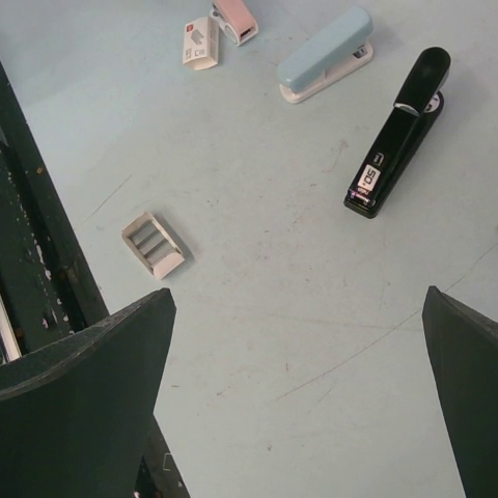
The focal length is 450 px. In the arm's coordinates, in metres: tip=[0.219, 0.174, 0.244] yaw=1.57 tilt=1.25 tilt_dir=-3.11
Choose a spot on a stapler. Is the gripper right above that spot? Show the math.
Stapler: at (335, 52)
Where the gripper would land: (319, 369)
Error right in the picture ≈ 0.021 m
Error up in the picture ≈ 0.287 m
Picture right, in the arm's axes = (cos(yaw), sin(yaw)) = (cos(1.57), sin(1.57)) = (0.001, 1.000)
Picture up, in the arm's axes = (-sin(yaw), cos(yaw)) = (-1.000, 0.001)
Move = error right * picture right + error up * picture up = 0.021 * (0.001, 1.000) + 0.287 * (-1.000, 0.001) = (-0.287, 0.021) m
New position = tip + move = (0.219, 0.174) + (-0.287, 0.021) = (-0.068, 0.195) m
Distance to move = sqrt((-0.287)^2 + 0.021^2) = 0.288 m
Lined up (within 0.02 m)? 0.288 >= 0.02, so no
